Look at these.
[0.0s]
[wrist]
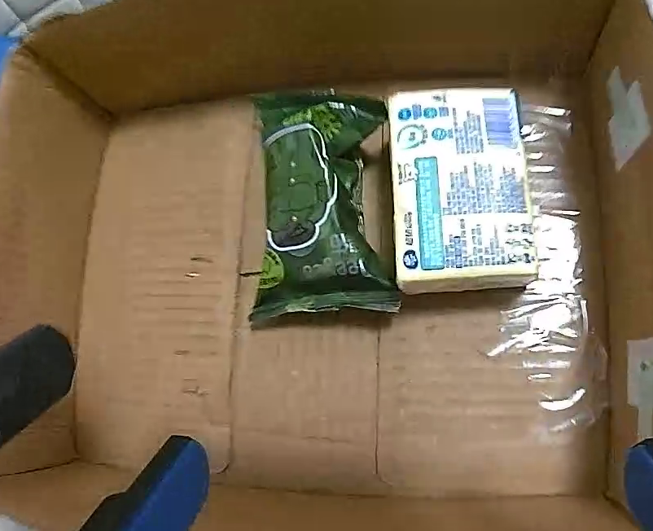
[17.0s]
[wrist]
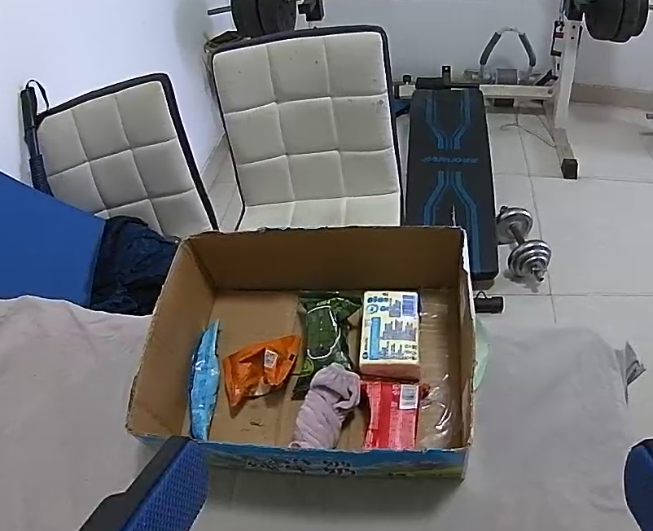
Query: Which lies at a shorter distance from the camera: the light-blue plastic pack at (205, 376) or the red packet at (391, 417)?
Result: the red packet
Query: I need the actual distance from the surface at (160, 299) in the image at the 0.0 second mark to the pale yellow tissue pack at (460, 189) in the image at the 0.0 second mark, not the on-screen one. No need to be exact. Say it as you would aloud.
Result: nineteen centimetres
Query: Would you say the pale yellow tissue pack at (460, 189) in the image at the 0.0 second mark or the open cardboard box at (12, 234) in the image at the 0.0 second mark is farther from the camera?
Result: the open cardboard box
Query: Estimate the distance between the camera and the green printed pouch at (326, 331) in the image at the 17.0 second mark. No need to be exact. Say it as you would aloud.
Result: fifty-six centimetres
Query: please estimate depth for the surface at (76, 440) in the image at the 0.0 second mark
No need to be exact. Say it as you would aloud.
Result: twenty-nine centimetres
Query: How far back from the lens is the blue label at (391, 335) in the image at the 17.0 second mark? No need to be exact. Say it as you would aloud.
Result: fifty-three centimetres
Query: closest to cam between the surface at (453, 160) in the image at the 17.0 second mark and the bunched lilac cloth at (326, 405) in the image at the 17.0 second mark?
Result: the bunched lilac cloth at (326, 405) in the image at the 17.0 second mark
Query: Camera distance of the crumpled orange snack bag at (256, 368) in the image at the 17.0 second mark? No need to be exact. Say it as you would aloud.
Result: fifty-six centimetres
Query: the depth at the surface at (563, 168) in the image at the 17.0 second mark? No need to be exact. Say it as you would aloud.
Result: one hundred eighty centimetres
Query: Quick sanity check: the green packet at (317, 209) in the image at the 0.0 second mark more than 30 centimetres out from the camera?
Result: no
